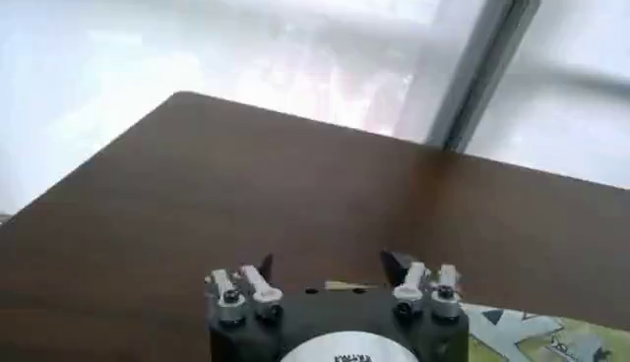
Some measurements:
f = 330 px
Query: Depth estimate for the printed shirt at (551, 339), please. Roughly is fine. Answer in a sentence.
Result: Along the camera's viewing axis, the printed shirt at (551, 339) is 0.27 m out.
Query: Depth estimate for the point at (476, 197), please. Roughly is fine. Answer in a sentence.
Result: Along the camera's viewing axis, the point at (476, 197) is 0.44 m out.
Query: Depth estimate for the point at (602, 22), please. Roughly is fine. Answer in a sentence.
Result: Along the camera's viewing axis, the point at (602, 22) is 0.60 m out.
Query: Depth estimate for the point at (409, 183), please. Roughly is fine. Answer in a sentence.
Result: Along the camera's viewing axis, the point at (409, 183) is 0.44 m out.
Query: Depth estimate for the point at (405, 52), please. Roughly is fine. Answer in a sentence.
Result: Along the camera's viewing axis, the point at (405, 52) is 0.65 m out.
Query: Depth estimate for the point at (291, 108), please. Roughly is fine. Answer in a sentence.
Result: Along the camera's viewing axis, the point at (291, 108) is 0.72 m out.
